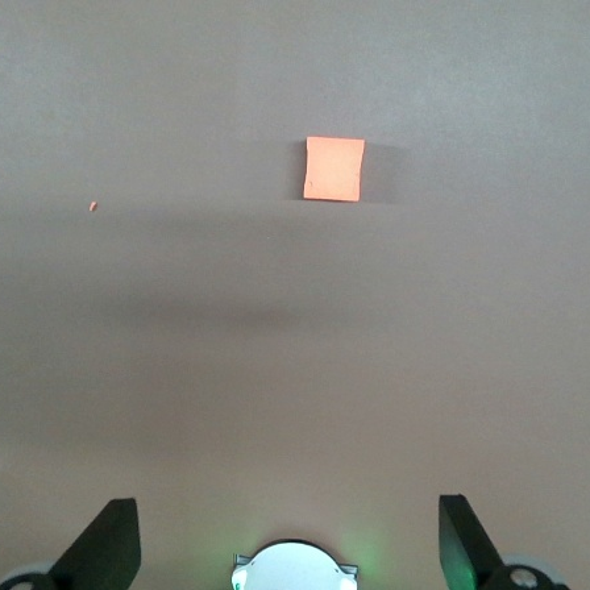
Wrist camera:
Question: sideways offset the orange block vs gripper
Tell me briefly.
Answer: Maybe 25 mm right.

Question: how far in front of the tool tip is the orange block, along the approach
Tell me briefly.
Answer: Roughly 392 mm ahead of the tips.

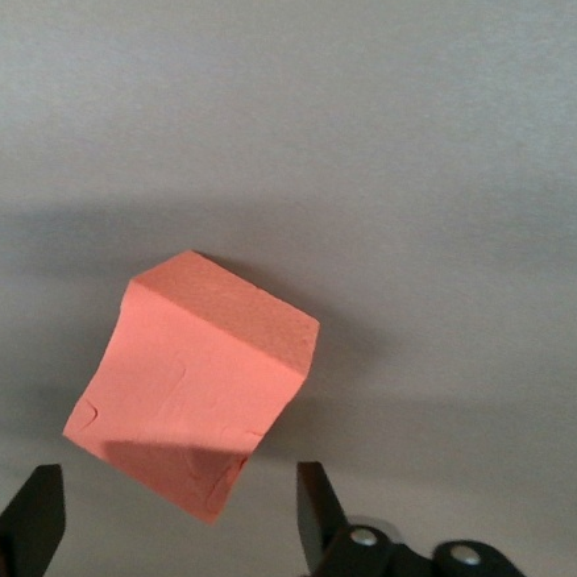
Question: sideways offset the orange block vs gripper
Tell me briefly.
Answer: Maybe 9 mm right.

